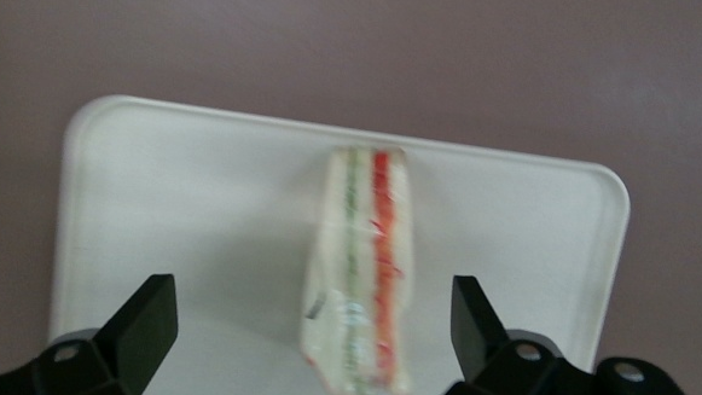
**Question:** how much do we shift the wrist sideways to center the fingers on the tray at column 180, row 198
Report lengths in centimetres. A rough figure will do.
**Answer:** About 10 cm to the left, I think.

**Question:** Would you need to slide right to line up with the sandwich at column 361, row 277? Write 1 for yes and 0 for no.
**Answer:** 1

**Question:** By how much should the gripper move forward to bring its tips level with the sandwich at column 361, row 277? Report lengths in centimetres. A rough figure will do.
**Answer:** 8 cm along the approach axis.

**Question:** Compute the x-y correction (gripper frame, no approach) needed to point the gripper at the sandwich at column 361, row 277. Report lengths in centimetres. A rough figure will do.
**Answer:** Move the gripper 2 cm to the right and 4 cm down.

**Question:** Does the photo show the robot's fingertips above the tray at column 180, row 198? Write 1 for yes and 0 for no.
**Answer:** 0.

